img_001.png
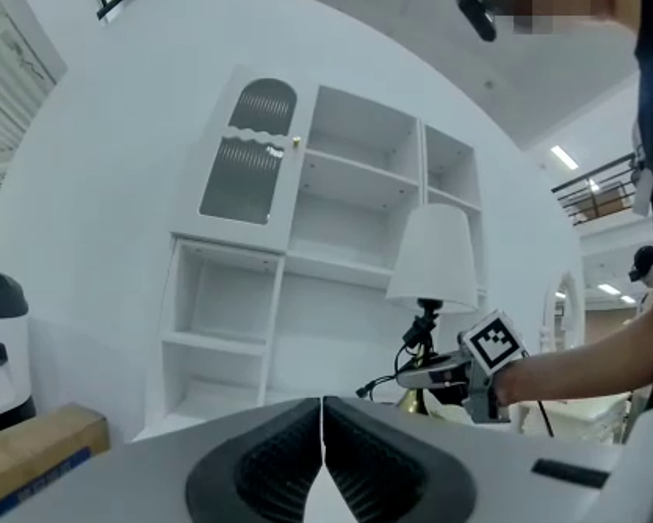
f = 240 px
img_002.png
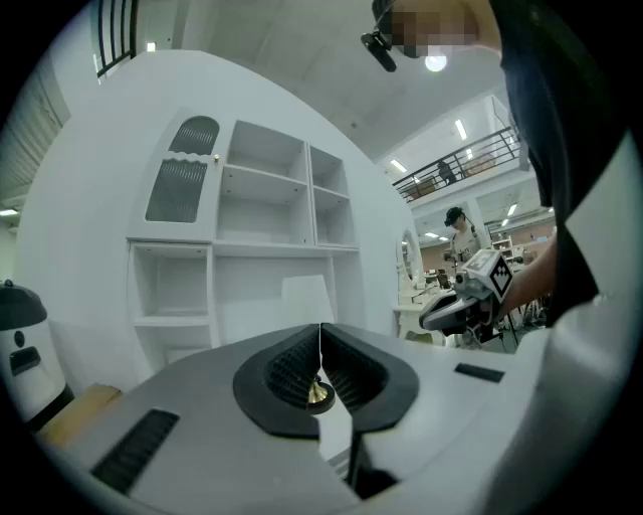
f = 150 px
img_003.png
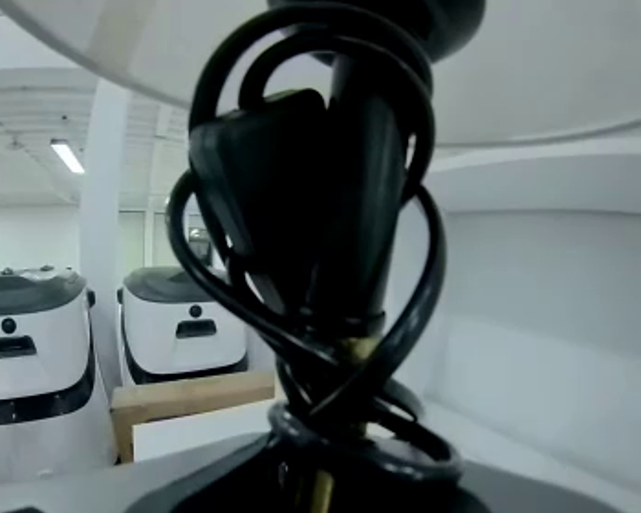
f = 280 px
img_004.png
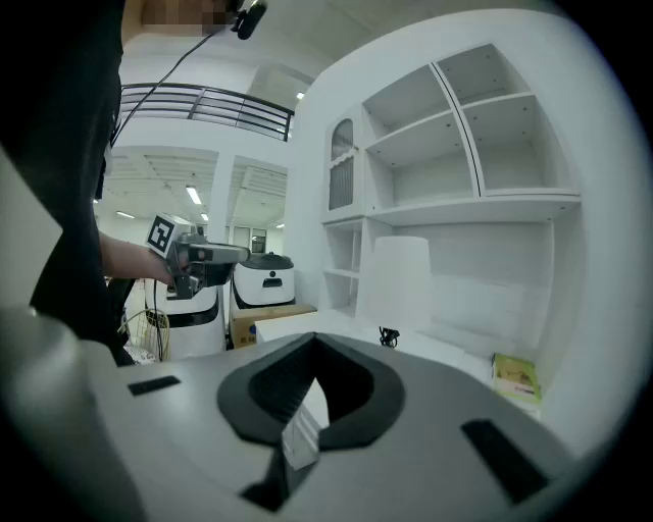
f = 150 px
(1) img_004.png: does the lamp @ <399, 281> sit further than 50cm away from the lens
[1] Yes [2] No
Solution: [2] No
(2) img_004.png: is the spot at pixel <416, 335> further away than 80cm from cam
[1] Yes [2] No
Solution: [2] No
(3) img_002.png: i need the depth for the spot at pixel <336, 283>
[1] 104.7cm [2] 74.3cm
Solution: [1] 104.7cm
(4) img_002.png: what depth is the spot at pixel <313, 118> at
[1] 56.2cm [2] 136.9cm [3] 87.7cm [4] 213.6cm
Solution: [2] 136.9cm
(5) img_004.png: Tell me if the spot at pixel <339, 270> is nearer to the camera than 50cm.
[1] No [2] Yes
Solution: [1] No
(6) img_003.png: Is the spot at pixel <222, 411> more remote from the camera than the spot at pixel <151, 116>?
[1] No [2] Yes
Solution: [1] No
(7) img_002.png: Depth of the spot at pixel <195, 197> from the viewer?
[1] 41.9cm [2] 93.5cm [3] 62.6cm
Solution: [1] 41.9cm
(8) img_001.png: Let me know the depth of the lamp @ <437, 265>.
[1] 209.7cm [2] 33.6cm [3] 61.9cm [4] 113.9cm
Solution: [2] 33.6cm
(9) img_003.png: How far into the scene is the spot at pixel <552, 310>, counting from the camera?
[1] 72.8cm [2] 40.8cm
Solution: [2] 40.8cm
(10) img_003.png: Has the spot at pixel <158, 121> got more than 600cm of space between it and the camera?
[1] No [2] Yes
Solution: [1] No
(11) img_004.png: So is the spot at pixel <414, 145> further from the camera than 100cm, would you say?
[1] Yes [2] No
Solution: [2] No
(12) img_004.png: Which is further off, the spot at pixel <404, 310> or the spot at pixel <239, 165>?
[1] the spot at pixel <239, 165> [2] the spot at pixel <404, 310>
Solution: [1] the spot at pixel <239, 165>
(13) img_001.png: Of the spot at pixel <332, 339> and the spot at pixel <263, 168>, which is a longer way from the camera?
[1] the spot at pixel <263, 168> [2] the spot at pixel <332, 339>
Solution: [2] the spot at pixel <332, 339>
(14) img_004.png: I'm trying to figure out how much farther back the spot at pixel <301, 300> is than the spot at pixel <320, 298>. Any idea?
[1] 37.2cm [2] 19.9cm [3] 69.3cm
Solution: [3] 69.3cm
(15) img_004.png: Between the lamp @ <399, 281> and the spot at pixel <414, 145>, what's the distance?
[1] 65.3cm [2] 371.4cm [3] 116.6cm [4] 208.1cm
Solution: [1] 65.3cm
